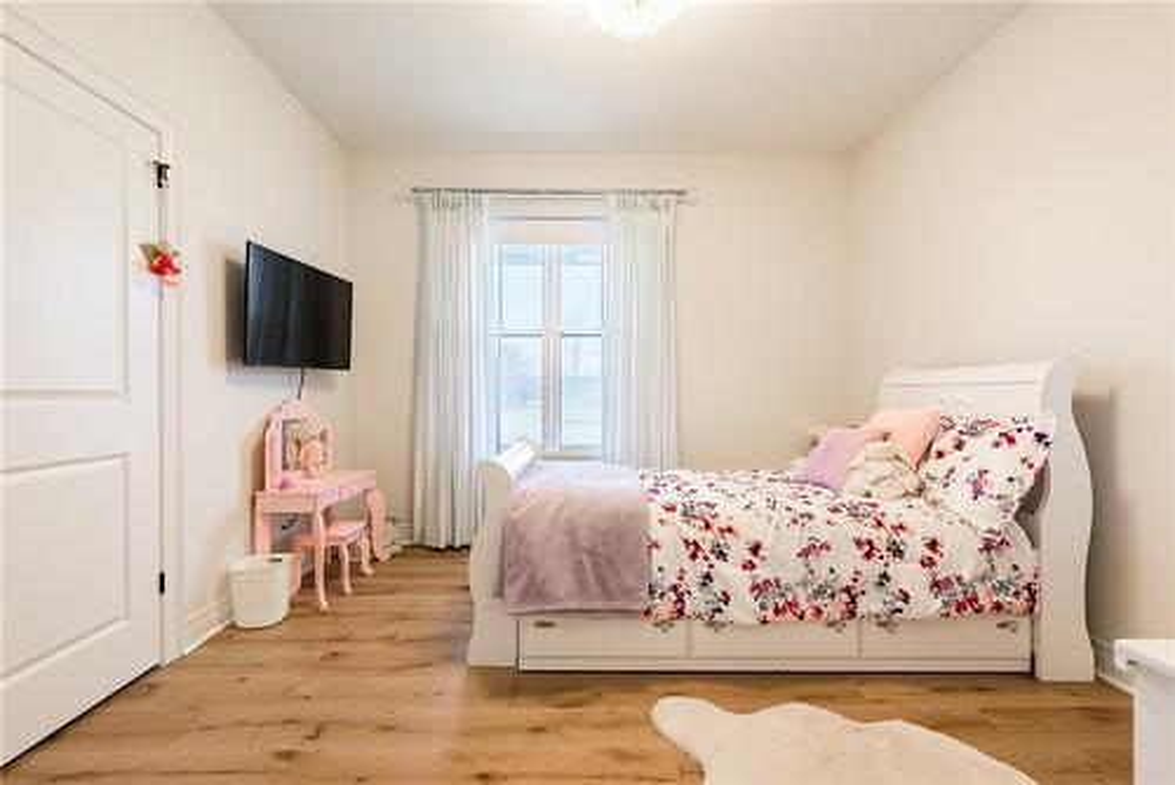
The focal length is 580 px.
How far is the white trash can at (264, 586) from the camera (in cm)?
257.6
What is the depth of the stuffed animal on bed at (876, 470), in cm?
240.2
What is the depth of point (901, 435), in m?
2.504
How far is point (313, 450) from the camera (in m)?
3.082
